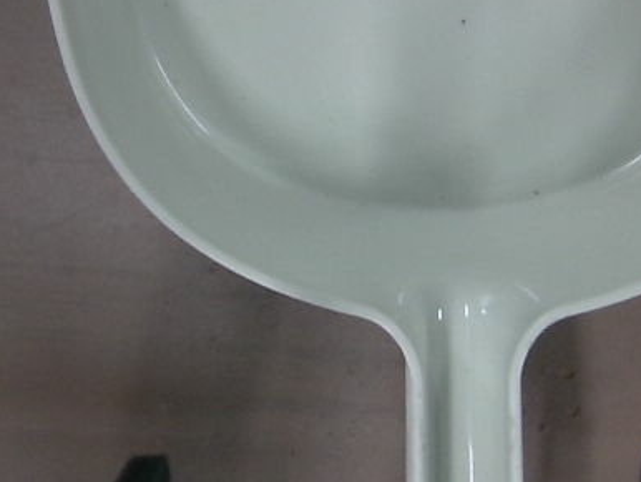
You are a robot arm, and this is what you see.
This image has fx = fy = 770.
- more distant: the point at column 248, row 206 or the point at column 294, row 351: the point at column 294, row 351
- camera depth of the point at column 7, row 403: 282mm
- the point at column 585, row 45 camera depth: 240mm
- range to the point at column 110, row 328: 273mm
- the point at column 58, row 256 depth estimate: 268mm
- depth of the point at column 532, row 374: 271mm
